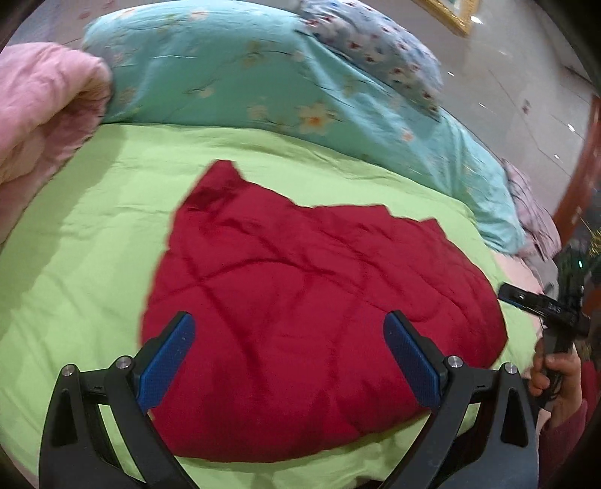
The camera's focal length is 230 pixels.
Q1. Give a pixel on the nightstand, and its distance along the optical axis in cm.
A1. I can't tell, because I don't see any nightstand.

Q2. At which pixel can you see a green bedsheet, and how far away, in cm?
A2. 94,245, 24.8 centimeters

